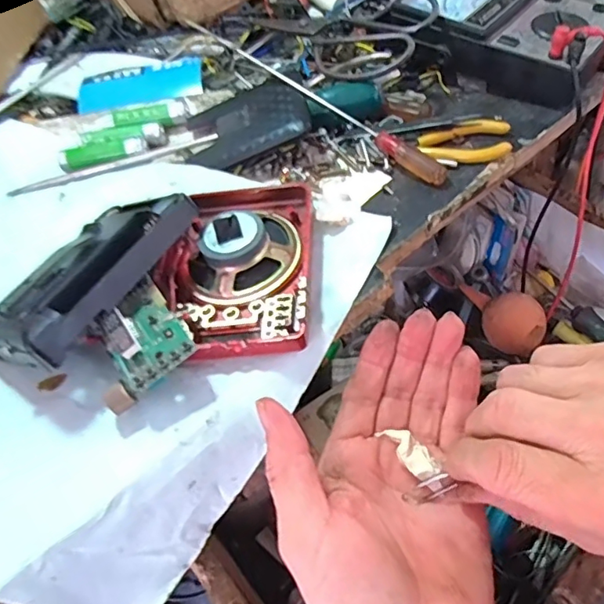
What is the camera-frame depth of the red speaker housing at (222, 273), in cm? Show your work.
Opposite edges: (231, 190), (231, 358)
True size across the line of sight ≈ 9.9 cm
Apparent size = 358 - 190 = 168 px
Focal length ≈ 540 px
Depth = focal length × true size / apparent size = 540 × 9.9 / 168 = 31.8 cm
